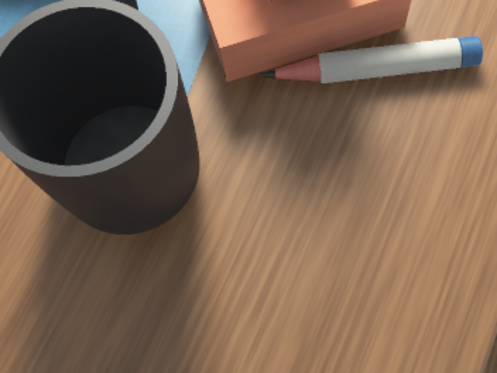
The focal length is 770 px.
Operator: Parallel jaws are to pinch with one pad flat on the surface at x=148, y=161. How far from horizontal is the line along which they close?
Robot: around 0 degrees
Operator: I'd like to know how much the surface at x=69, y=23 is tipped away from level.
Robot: around 90 degrees
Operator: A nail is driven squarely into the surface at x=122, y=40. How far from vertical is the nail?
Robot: around 89 degrees
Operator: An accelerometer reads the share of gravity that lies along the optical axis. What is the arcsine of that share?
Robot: around 71 degrees
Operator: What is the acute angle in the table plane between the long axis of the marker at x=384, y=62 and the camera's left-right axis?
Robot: around 6 degrees
